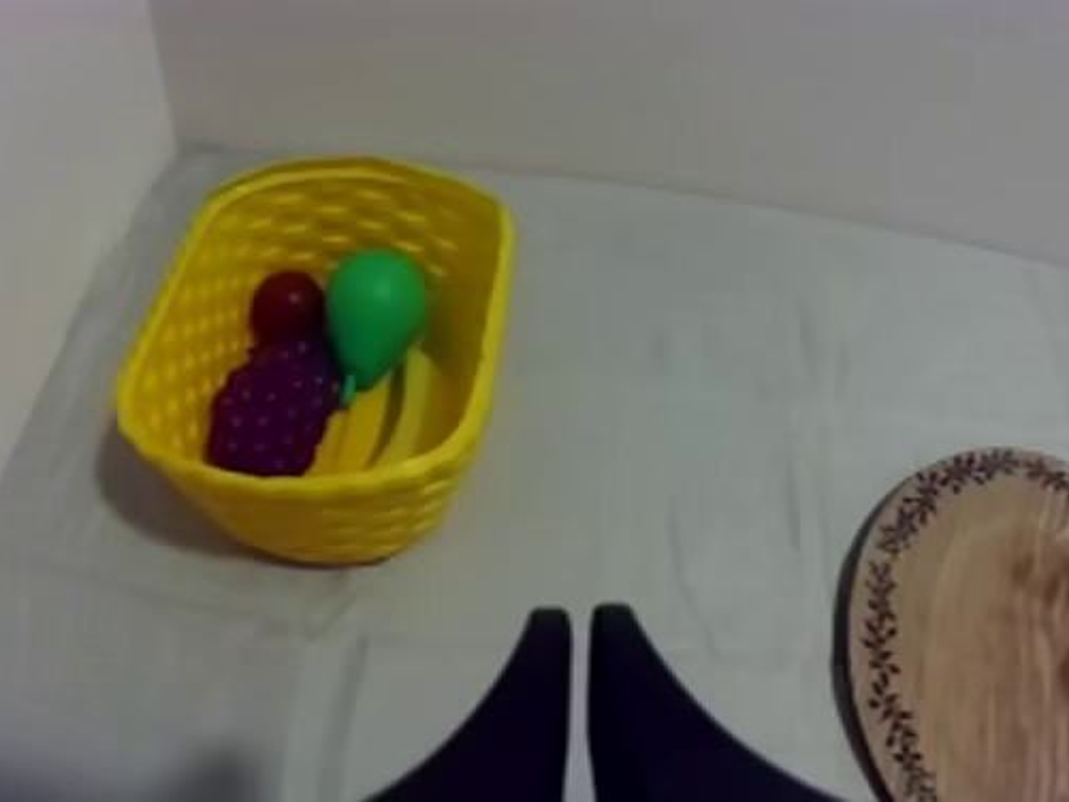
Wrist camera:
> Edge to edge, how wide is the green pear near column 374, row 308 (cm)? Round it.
Roughly 6 cm.
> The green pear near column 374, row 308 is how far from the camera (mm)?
Roughly 466 mm.
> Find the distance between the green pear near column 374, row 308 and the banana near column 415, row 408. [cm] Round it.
Roughly 7 cm.
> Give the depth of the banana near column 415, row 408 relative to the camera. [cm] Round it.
Roughly 50 cm.
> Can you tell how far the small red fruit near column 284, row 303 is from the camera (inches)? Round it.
Roughly 19 in.
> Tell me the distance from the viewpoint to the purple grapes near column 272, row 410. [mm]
Roughly 434 mm.
